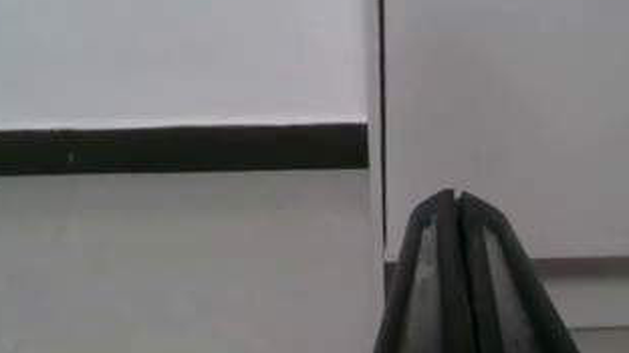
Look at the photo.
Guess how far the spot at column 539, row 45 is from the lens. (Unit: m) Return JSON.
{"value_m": 0.467}
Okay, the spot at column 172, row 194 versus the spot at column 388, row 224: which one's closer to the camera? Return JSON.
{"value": "spot at column 388, row 224"}
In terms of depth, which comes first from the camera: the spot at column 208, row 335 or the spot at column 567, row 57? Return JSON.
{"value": "spot at column 567, row 57"}
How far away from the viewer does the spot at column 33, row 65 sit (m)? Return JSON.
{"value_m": 0.845}
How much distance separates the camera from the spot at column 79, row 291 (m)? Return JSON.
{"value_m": 0.815}
